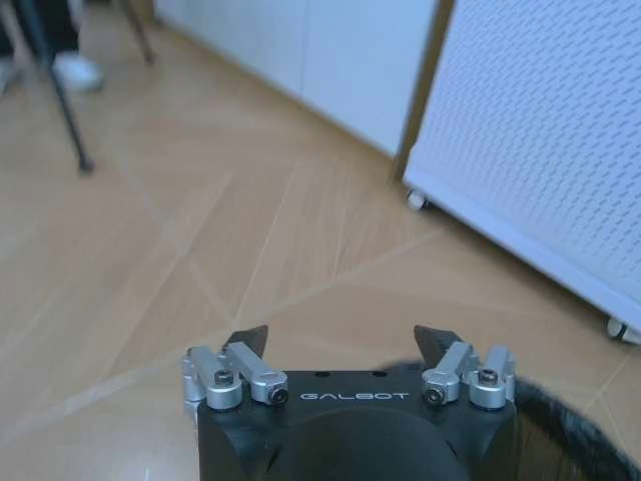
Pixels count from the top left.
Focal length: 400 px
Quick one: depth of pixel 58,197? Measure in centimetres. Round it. approx. 79 cm
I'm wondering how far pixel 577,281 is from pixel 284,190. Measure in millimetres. approx. 588 mm
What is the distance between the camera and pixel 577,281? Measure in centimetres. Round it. approx. 67 cm
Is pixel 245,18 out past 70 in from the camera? no
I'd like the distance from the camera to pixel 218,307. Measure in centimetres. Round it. approx. 62 cm
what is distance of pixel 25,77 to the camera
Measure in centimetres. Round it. approx. 124 cm
